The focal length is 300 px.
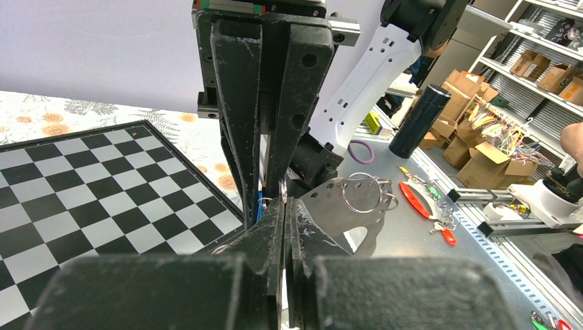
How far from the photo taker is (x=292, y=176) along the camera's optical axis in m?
0.496

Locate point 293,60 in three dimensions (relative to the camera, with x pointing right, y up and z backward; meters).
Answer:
(0.000, 0.049, -0.133)

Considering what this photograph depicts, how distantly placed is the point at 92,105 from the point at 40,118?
92mm

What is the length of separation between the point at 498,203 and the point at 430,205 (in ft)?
0.893

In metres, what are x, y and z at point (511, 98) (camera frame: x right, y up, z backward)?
(2.697, 0.859, -3.613)

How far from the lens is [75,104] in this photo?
0.571 meters

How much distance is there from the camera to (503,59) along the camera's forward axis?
358.9cm

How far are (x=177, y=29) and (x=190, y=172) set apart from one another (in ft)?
0.996

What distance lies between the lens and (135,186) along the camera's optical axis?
44.0cm

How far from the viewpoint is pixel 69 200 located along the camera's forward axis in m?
0.386

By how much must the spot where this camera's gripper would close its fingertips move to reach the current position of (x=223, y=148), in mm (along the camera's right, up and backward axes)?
(-45, 32, -54)

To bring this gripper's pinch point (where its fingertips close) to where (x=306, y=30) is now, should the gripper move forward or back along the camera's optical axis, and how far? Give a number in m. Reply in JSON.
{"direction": "back", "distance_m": 0.019}

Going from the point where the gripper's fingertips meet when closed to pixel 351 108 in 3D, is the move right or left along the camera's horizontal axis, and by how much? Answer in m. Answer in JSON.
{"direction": "right", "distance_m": 0.088}

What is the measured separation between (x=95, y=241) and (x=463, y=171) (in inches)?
120.20

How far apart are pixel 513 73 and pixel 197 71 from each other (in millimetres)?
4047

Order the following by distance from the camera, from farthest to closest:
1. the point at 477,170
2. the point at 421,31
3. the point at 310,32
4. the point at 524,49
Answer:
1. the point at 524,49
2. the point at 477,170
3. the point at 421,31
4. the point at 310,32

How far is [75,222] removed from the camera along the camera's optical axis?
1.201ft

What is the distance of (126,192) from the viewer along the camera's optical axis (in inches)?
16.75

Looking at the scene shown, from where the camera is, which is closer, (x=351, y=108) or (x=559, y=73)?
(x=351, y=108)

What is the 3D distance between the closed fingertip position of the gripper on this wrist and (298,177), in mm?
341

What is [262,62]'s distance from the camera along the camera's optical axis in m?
0.142

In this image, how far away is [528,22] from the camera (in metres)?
3.282

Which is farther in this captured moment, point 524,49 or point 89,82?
point 524,49

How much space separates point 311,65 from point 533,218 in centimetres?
94.3

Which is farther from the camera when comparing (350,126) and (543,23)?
(543,23)

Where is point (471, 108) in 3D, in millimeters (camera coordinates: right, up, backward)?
(2000, 661, -3276)

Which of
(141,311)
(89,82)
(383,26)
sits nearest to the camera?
(141,311)
